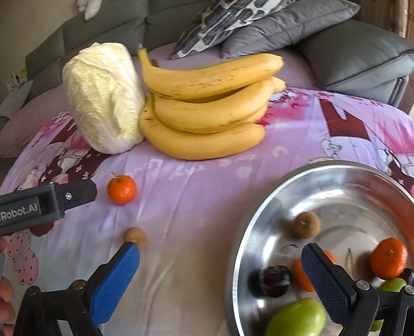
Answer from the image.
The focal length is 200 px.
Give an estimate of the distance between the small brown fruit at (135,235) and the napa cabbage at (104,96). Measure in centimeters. 16.1 cm or so.
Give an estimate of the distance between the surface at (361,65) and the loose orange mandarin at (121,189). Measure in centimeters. 50.4 cm or so.
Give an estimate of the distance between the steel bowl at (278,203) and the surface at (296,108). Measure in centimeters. 20.8 cm or so.
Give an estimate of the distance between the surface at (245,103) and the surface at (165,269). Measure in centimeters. 20.5 cm or so.
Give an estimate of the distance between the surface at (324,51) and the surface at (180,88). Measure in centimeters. 39.2 cm or so.
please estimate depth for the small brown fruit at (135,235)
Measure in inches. About 7.0 in from the camera.
